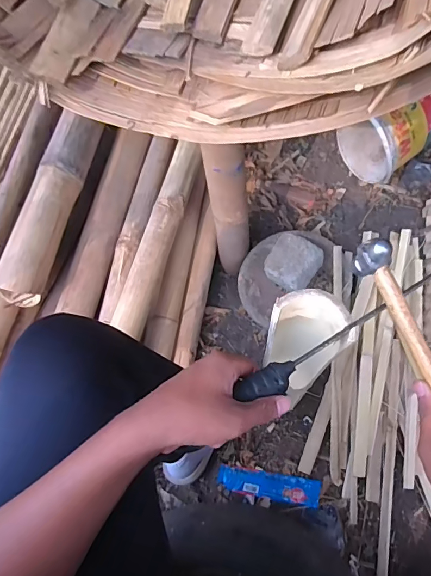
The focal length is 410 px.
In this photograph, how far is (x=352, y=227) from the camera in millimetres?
1005

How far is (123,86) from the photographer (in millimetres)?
393

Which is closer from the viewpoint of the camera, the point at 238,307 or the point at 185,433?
the point at 185,433

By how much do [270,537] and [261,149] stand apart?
93.7cm

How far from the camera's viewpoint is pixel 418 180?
100.8 centimetres

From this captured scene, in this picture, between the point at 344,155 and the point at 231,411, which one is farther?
the point at 344,155

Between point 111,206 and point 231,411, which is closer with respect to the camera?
point 231,411

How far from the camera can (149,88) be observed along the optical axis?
0.387 m

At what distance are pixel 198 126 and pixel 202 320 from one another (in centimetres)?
62.1

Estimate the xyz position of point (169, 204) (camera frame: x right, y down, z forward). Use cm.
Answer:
(-8.6, -16.2, 88.8)

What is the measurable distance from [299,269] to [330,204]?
0.855 ft

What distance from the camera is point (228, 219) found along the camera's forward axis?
0.821 m

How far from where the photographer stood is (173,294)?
2.994 ft

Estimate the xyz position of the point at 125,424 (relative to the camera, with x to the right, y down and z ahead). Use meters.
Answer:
(-0.070, 0.111, 0.325)

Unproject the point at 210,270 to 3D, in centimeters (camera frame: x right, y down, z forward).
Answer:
(-0.6, -3.4, 97.6)

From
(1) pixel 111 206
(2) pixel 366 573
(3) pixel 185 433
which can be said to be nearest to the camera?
(3) pixel 185 433

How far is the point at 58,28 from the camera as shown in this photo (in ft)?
1.234

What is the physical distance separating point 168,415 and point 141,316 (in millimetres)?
503

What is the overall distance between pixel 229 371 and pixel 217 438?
0.063 metres

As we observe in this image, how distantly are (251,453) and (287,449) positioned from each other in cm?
7.7

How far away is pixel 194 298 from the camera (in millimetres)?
944

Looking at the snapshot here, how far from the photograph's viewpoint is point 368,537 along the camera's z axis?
72.4 cm

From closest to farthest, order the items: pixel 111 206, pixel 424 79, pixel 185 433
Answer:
pixel 424 79, pixel 185 433, pixel 111 206
